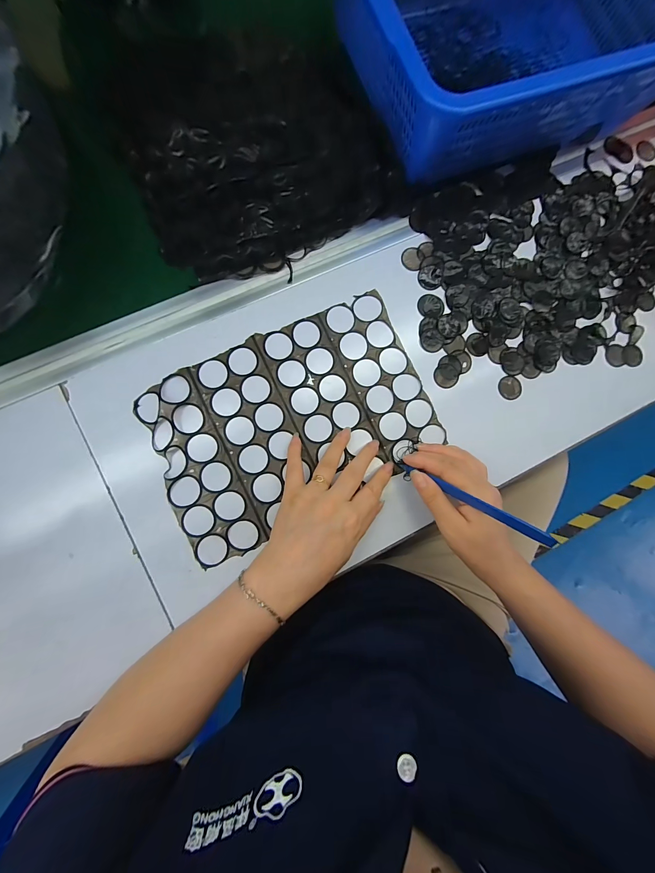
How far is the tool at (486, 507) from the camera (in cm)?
27.4
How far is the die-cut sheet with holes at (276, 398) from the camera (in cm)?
32.9
